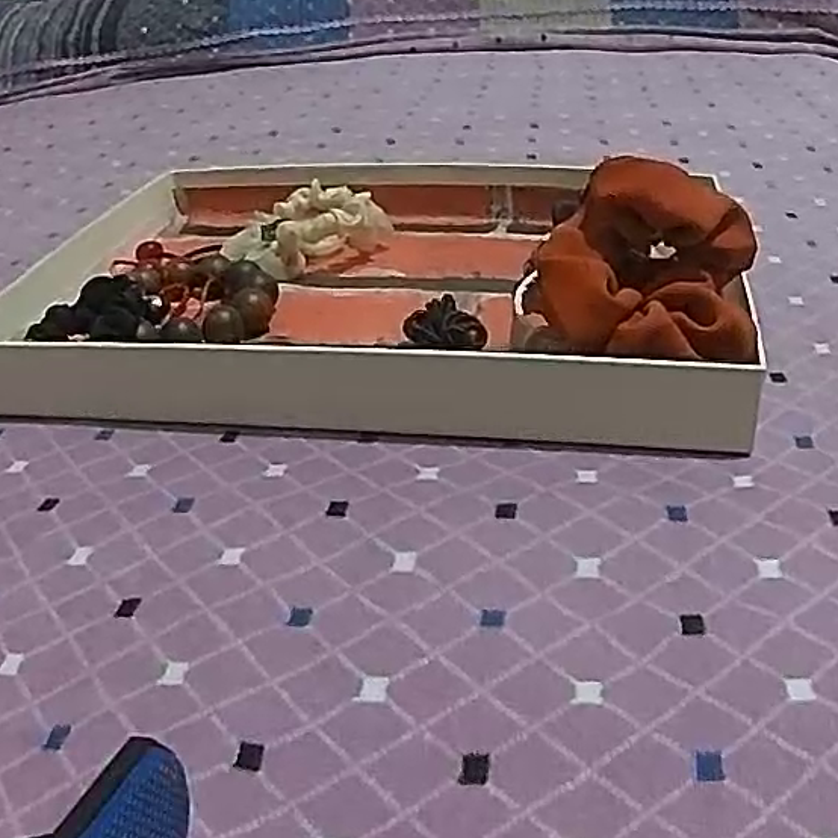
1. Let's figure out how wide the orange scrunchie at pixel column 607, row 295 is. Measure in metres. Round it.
A gripper closing on the orange scrunchie at pixel column 607, row 295 needs an opening of about 0.08 m.
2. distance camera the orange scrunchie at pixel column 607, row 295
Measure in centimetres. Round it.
The orange scrunchie at pixel column 607, row 295 sits 31 cm from the camera.
